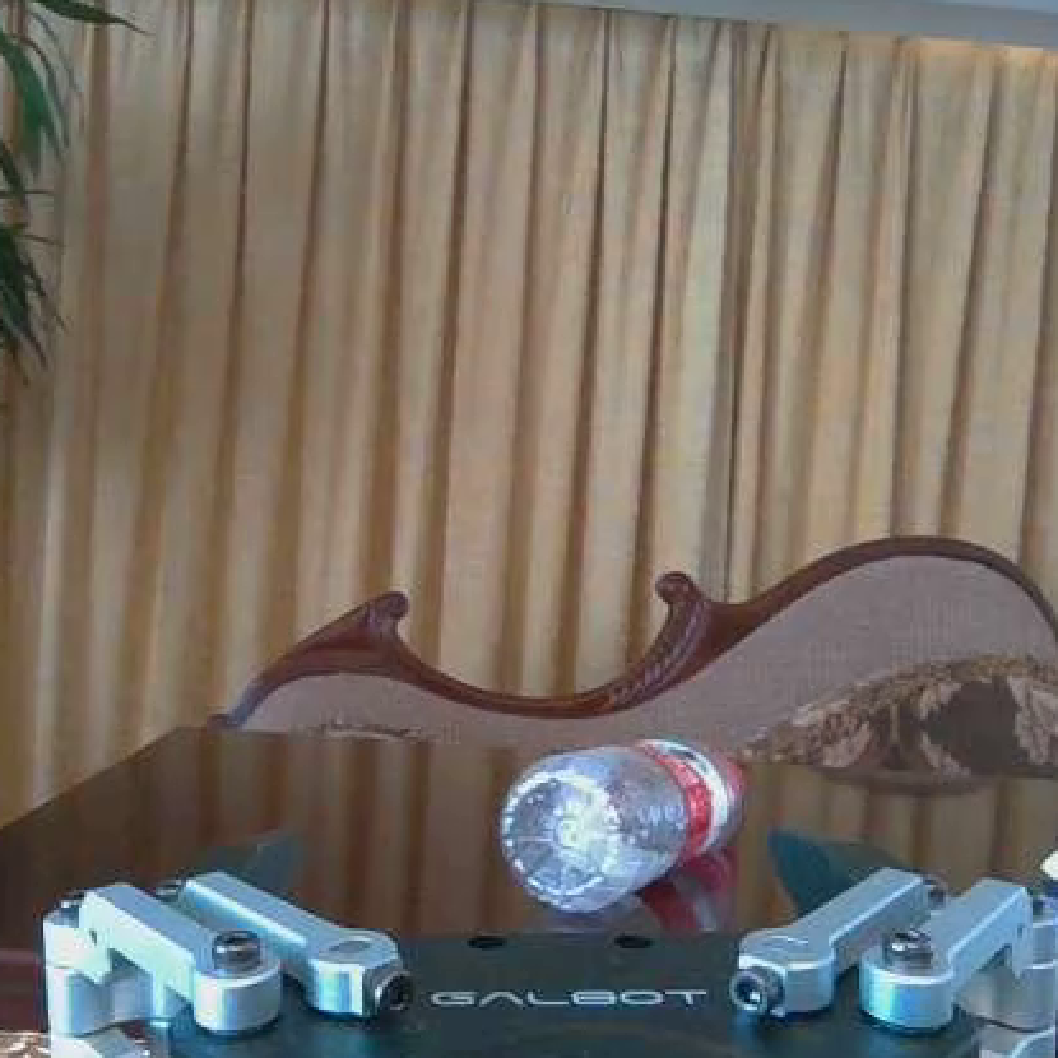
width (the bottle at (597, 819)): 6.1 cm.
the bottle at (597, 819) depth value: 39.5 cm.
